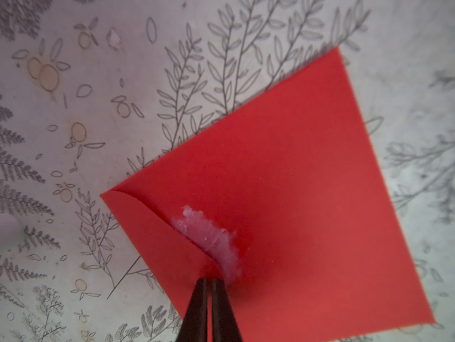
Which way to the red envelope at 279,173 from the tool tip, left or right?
I'd say right.
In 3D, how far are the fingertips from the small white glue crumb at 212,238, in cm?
That's about 2.7 cm.
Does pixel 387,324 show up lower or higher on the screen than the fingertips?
In the image, pixel 387,324 appears lower than the fingertips.
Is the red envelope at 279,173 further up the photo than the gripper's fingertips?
Yes.
